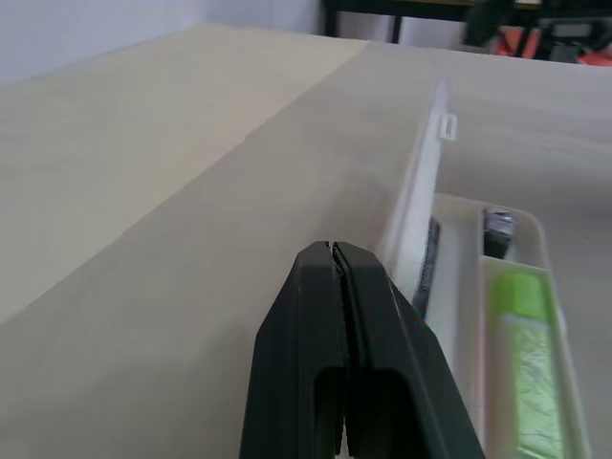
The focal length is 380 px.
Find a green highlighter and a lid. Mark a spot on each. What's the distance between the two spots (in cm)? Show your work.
Green highlighter: pixel (528, 426), depth ≈ 13.6 cm
Lid: pixel (398, 253), depth ≈ 10.4 cm
Gap across the image ≈ 8.6 cm
Depth gap = 13.6 - 10.4 = 3.2 cm
Distance = √(gap across the image² + depth gap²) = √(8.6² + 3.2²) = 9.2 cm
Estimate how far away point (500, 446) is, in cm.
13.6
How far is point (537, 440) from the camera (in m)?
0.13
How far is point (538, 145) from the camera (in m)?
0.37
